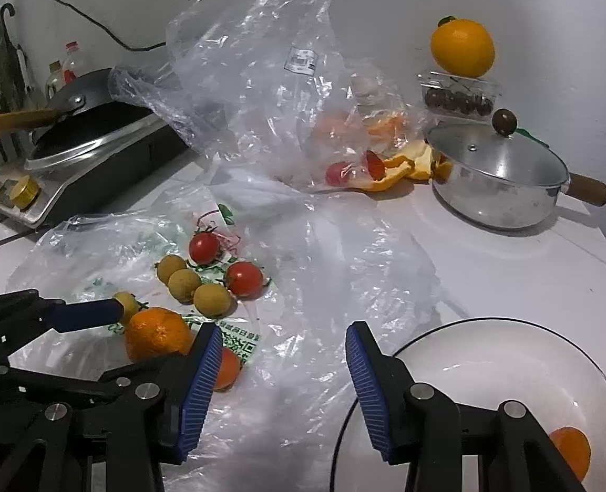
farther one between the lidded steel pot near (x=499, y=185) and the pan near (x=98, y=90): the pan
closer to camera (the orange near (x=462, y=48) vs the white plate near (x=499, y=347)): the white plate
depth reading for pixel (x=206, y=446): 15.0 cm
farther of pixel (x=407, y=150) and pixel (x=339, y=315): pixel (x=407, y=150)
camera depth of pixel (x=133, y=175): 40.4 cm
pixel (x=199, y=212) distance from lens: 28.6 cm
